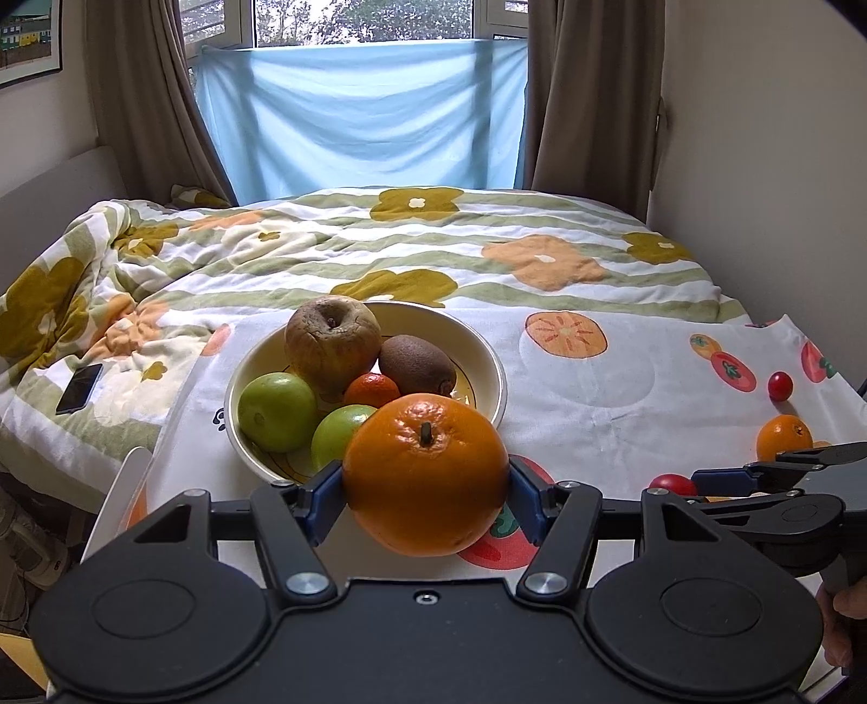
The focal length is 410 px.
1. If you crop this photo from the bottom edge upward, is the wrinkled brown apple the last of the two to be cut away, compared with the large orange at x=426, y=476?
yes
2. Relative to the large orange at x=426, y=476, does the small mandarin at x=373, y=391 belong to the background or the foreground of the shot?
the background
3. If a photographer sorted just the large orange at x=426, y=476 and the kiwi into near and far layers, would the large orange at x=426, y=476 go in the foreground or the background?
the foreground
